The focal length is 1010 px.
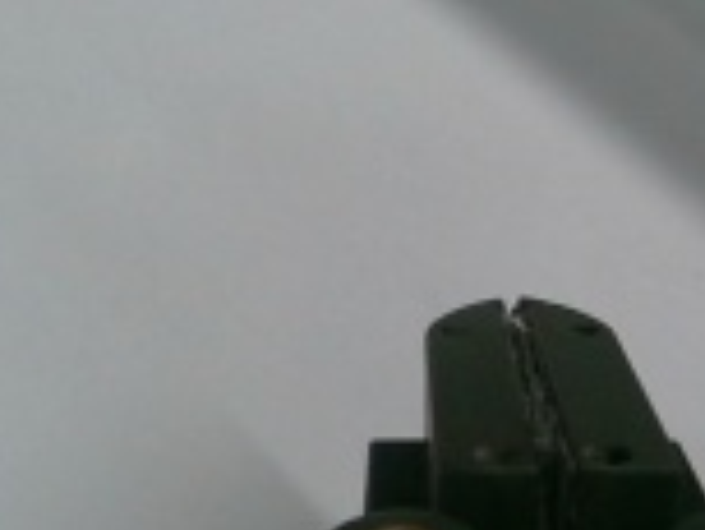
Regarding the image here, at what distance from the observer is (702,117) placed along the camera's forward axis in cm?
18.9

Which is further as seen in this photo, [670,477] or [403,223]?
[403,223]

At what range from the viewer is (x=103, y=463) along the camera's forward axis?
13.7cm

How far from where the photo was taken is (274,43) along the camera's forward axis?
186 millimetres

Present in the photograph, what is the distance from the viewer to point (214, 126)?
0.173 m

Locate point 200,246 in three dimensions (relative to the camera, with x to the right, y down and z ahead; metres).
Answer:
(-0.023, -0.003, 0.159)

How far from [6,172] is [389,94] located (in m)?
0.066

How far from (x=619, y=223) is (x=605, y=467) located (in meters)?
0.103

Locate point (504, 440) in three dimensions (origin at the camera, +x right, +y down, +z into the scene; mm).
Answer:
(12, 14, 80)

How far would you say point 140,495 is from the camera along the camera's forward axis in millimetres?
135

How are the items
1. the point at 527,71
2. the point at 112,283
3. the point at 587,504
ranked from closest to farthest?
the point at 587,504, the point at 112,283, the point at 527,71

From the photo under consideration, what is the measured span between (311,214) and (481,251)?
29 millimetres

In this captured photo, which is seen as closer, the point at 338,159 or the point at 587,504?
the point at 587,504

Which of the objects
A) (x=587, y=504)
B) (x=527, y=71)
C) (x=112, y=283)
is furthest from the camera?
(x=527, y=71)

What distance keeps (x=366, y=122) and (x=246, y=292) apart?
0.042 metres

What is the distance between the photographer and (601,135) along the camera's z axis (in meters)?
0.183

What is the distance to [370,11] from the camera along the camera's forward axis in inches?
7.65

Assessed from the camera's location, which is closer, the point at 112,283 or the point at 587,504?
the point at 587,504

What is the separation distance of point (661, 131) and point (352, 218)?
6.4 cm

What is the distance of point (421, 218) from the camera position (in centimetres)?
16.7

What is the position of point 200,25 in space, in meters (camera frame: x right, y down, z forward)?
(-0.027, -0.043, 0.186)

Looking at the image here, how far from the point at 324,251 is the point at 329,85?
3.6 centimetres

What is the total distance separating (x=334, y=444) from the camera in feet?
0.466
